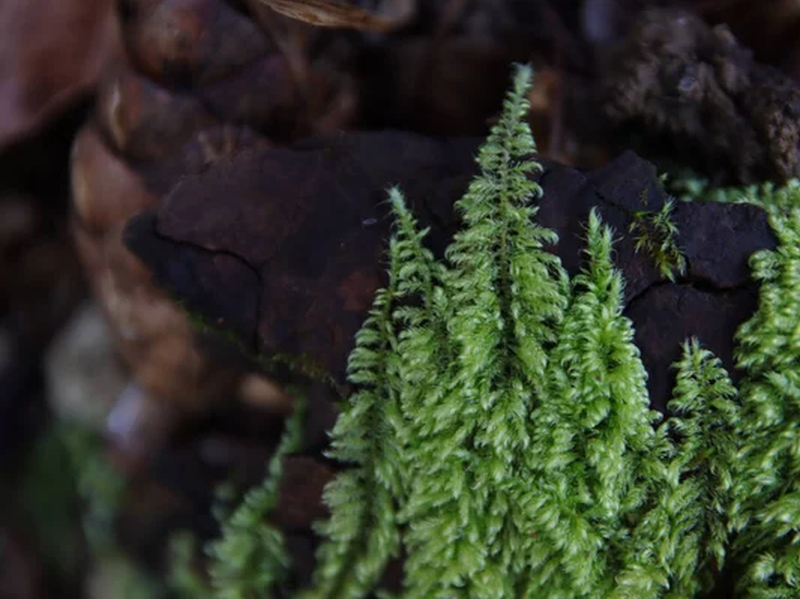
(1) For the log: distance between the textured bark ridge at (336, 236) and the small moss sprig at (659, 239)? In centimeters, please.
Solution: 3.2 cm
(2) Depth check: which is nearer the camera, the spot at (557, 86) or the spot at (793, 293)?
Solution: The spot at (793, 293)
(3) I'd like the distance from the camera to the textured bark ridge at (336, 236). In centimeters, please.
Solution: 9.7 cm
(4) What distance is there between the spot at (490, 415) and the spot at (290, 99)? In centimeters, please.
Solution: 4.9 cm
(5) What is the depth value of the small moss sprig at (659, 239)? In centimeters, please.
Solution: 9.3 cm
